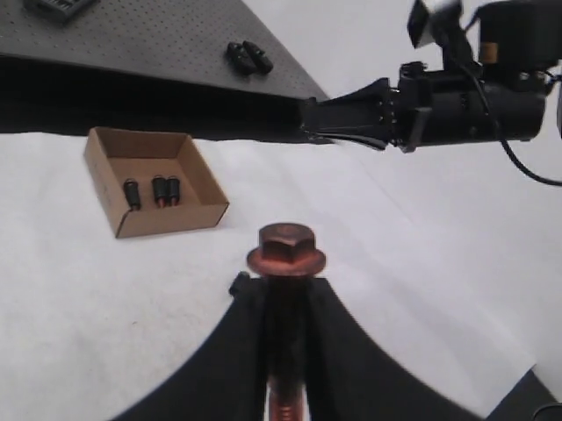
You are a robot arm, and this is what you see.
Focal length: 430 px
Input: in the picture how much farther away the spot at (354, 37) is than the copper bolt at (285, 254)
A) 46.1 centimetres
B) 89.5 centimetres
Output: B)
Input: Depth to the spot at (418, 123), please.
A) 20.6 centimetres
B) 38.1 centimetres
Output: B)
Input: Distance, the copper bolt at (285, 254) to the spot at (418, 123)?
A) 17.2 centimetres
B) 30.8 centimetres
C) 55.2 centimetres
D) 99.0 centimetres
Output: B)
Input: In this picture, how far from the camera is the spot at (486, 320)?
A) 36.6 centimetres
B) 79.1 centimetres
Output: B)
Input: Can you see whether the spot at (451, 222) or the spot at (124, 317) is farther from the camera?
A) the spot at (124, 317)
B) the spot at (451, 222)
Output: B)
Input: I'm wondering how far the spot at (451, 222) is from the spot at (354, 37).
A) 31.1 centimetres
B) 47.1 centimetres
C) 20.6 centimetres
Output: B)
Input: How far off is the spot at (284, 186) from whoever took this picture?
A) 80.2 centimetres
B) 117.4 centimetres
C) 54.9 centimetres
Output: A)
